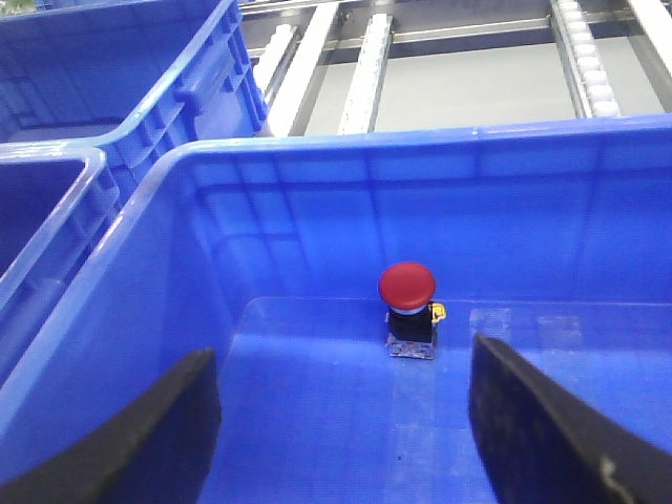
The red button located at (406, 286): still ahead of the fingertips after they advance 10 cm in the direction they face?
Yes.
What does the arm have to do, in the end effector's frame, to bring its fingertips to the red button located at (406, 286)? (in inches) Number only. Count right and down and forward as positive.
(+1.8, +2.9, +8.1)
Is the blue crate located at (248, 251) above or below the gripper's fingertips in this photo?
Above.
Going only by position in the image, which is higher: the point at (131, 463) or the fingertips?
The fingertips.
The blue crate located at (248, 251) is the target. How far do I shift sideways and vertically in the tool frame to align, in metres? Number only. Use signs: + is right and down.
(-0.069, +0.080)
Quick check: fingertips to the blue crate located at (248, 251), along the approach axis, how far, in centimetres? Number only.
28.1
